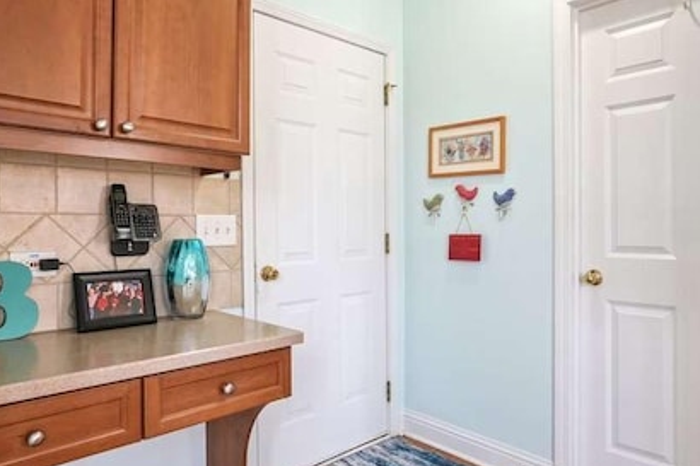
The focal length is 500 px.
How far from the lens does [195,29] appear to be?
1560 millimetres

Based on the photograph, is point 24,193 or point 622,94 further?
point 622,94

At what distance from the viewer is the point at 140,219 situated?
66.7 inches

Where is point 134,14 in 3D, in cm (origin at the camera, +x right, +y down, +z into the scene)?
(-63, -64, 143)

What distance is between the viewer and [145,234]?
1.70m

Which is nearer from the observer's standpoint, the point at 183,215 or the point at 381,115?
the point at 183,215

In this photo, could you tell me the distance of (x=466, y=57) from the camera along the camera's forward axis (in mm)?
2365

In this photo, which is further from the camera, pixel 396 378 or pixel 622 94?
pixel 396 378

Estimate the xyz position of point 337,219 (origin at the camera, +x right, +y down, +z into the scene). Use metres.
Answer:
(-0.06, -0.07, 2.37)

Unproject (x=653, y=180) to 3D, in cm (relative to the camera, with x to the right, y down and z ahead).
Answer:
(114, -20, 187)

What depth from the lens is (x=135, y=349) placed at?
1.35m

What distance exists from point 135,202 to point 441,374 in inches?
65.5

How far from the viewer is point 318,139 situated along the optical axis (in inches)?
89.9

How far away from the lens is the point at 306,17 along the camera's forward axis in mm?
2204

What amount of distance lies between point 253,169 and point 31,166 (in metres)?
0.79

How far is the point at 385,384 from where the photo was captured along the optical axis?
262 centimetres

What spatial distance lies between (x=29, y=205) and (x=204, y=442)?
1.05 meters

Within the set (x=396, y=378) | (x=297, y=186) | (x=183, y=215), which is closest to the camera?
(x=183, y=215)

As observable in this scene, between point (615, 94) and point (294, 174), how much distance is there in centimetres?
135

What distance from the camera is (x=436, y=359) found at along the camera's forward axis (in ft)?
8.33

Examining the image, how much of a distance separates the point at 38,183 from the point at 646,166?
2129 mm

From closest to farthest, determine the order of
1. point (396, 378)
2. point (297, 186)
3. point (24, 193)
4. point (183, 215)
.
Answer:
point (24, 193) → point (183, 215) → point (297, 186) → point (396, 378)

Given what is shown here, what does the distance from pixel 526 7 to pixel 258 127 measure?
128cm
